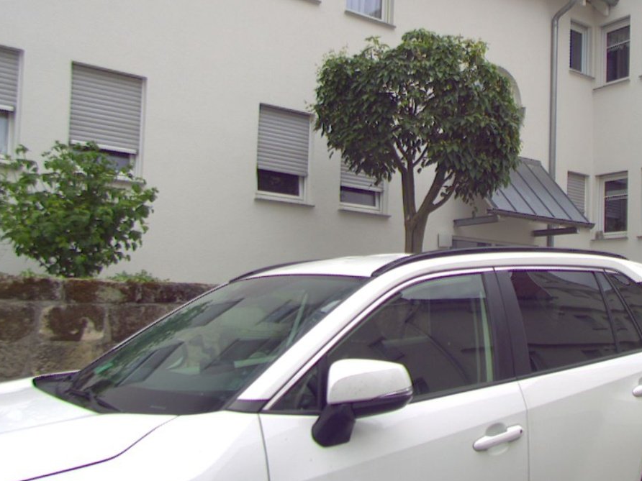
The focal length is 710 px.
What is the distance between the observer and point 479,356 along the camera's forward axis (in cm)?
410

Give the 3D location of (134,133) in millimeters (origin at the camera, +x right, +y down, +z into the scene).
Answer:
(-2169, -1206, 8754)

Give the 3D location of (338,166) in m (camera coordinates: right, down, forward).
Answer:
(0.27, -1.00, 10.10)

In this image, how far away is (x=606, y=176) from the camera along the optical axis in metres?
13.0

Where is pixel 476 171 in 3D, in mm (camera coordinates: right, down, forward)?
(1781, -752, 8033)

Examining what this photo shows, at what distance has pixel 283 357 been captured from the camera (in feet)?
12.5

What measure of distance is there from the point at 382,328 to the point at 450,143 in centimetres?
451

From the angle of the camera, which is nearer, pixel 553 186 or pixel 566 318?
pixel 566 318

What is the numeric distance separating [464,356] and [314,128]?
6.20 meters

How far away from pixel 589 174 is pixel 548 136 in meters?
1.35

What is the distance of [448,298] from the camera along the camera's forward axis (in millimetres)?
3028

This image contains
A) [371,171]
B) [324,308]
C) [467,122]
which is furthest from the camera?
[371,171]

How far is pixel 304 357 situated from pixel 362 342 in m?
0.37

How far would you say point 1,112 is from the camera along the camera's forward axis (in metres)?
8.23

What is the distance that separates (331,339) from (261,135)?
6.06 m

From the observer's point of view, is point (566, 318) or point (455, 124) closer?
point (566, 318)

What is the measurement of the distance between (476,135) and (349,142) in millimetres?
1557

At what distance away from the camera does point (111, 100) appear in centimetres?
867

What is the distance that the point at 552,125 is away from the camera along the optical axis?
12.4 metres

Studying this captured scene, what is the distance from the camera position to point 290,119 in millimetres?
9850

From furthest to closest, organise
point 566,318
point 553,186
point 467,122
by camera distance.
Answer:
point 553,186, point 467,122, point 566,318

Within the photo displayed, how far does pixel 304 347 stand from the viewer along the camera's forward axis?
3866mm
